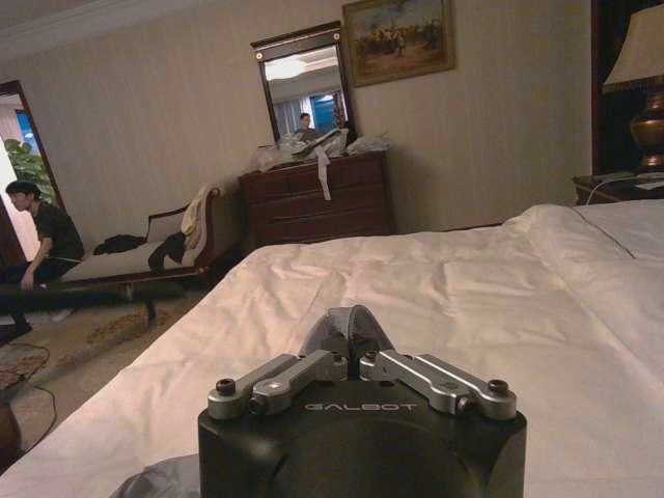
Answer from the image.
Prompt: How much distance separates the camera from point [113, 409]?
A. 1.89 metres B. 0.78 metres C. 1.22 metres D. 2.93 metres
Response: B

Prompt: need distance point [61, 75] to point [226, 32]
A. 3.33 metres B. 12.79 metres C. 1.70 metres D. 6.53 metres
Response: C

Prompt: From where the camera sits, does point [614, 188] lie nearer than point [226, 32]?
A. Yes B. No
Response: A

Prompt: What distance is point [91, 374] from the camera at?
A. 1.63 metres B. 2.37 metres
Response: B

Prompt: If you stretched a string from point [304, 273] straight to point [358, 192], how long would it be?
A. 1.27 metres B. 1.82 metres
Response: B

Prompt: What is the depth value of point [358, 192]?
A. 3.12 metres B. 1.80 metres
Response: A

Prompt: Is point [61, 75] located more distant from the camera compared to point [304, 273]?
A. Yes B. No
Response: A

